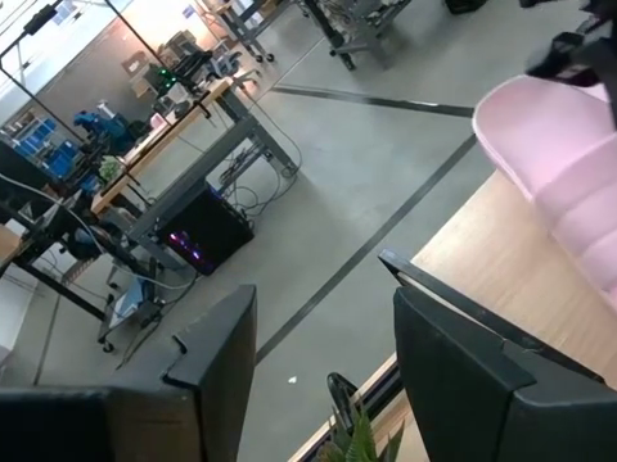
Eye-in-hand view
The distance from the camera to point (153, 368) is 0.2 feet.
Between point (436, 163) and point (21, 123), the one that comes first in depth is point (436, 163).
Depth comparison of point (438, 26) and point (230, 131): the farther is point (438, 26).
